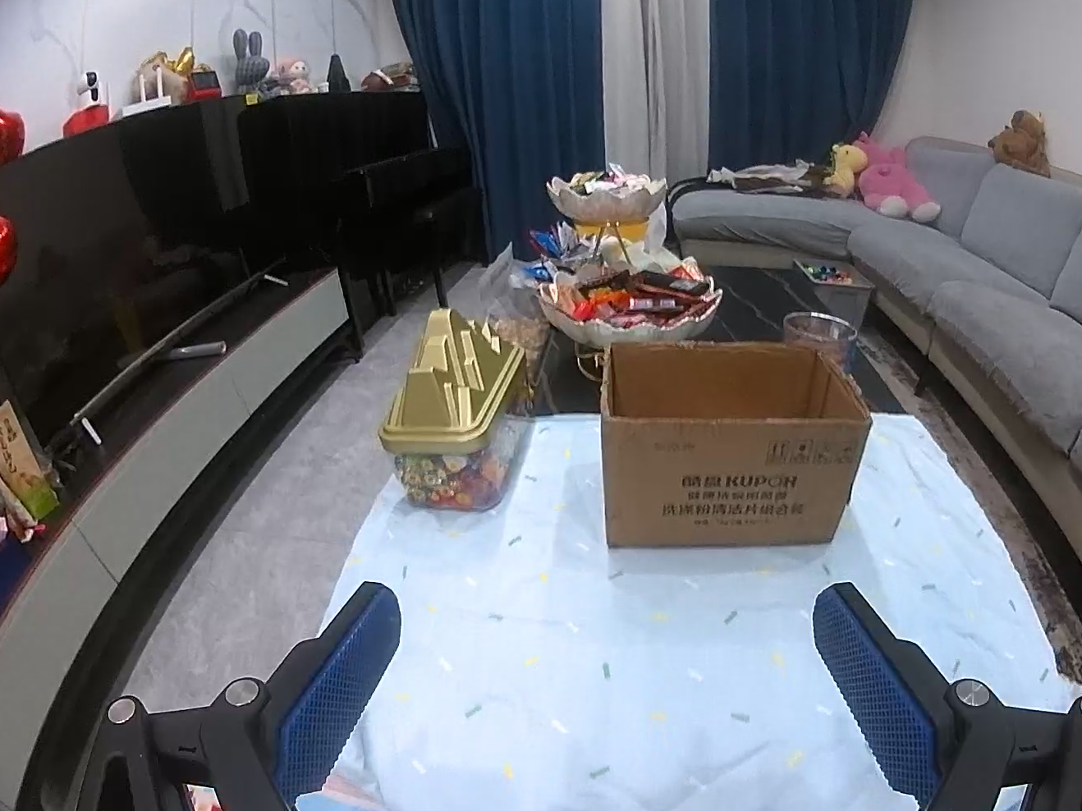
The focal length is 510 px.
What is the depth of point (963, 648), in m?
0.350
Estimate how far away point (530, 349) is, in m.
0.805
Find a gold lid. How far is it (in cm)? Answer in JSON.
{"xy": [455, 411], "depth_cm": 48.2}
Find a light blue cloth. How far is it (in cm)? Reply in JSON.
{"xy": [654, 674], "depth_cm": 37.5}
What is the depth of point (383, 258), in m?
1.953
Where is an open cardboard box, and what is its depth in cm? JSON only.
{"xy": [732, 452], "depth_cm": 40.6}
